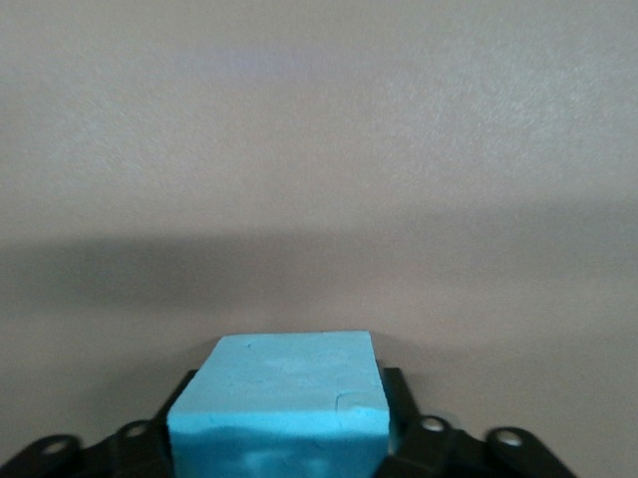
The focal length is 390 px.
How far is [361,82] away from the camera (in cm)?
14.8

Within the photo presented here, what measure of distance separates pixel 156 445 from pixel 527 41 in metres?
0.18

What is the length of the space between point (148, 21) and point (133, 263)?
0.10m

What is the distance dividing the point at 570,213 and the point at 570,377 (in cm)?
6.8

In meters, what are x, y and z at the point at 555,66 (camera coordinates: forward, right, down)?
(0.144, 0.088, -0.066)

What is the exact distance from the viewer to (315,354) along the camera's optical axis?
5.47 inches

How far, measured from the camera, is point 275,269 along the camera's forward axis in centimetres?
15.8

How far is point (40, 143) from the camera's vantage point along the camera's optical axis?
15.6cm

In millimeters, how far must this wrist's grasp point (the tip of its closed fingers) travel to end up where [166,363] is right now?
56

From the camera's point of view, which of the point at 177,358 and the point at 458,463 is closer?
the point at 458,463

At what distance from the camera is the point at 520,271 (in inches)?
6.07

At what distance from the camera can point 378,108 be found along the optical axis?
14.9 centimetres

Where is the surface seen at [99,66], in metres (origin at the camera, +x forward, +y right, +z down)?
(0.152, -0.088, -0.069)

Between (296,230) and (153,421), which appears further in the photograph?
(296,230)

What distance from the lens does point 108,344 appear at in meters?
0.17

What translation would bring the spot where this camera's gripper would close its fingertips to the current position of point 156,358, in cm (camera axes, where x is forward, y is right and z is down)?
(0.0, -6.0, -1.0)

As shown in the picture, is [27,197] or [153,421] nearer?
[153,421]

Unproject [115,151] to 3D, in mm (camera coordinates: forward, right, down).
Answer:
(155, -83, -36)

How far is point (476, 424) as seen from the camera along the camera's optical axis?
0.534 ft

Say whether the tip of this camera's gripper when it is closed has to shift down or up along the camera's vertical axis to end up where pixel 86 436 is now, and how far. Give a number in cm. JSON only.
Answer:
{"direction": "down", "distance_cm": 2.8}

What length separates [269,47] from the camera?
14.8 centimetres

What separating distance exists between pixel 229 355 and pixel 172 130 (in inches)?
3.55

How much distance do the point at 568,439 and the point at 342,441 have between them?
0.388ft

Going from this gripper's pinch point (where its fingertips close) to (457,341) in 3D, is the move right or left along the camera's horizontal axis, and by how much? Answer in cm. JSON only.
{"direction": "right", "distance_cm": 6.7}
